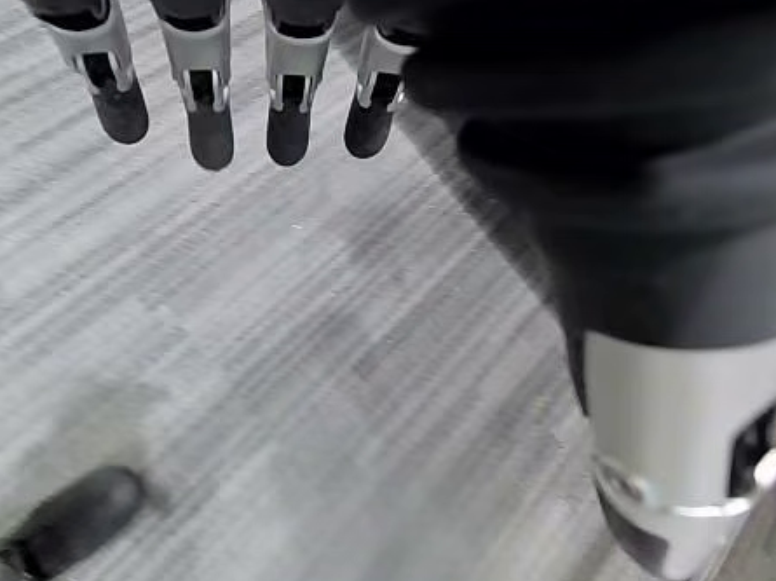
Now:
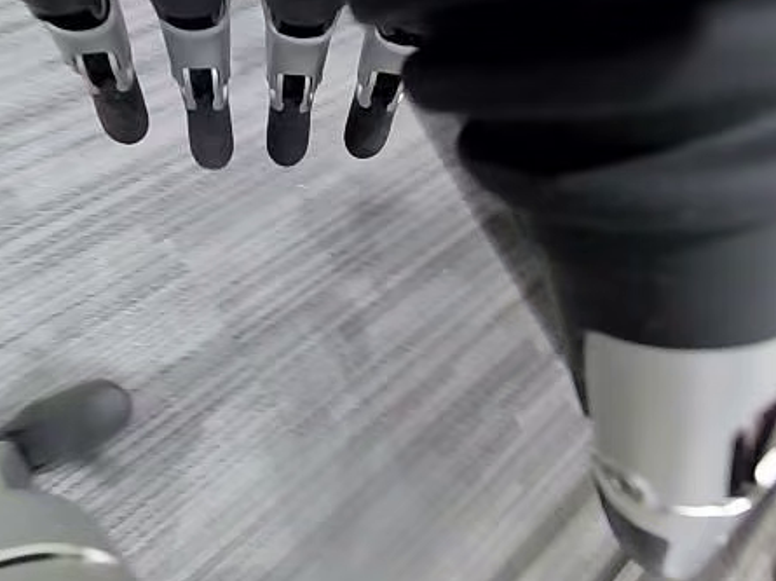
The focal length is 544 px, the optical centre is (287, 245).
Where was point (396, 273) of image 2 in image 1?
[402, 300]
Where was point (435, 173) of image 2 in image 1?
[426, 190]
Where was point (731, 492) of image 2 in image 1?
on the gripper
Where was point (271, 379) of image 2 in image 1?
[287, 435]
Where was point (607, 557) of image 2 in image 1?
hidden
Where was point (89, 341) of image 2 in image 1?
[92, 426]
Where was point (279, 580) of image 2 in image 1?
out of view
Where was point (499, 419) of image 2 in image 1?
[535, 436]
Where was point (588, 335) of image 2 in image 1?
on the gripper
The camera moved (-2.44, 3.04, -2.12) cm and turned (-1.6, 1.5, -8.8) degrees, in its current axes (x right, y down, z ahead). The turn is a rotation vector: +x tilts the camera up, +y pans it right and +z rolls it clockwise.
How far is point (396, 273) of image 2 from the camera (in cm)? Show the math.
In image 1: (402, 300)
Lens distortion: small
Without the rotation = (402, 300) rotated by (1.6, -1.5, 8.8) degrees = (378, 300)
Disparity in y = 300 - 273 = 27 px
Pixels from centre = 300 - 245 = 55 px
Depth = (focal length * move down - pixels from centre * move ahead) / disparity = (544 * 3.04 - 55 * (-2.12)) / 27 = (1653.76 - (-116.6)) / 27 = 1770.36 / 27 = 65.6 cm
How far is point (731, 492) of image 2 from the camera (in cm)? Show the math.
In image 1: it moves with the camera, so can't triangulate
Depth by eye ≈ 7.8 cm
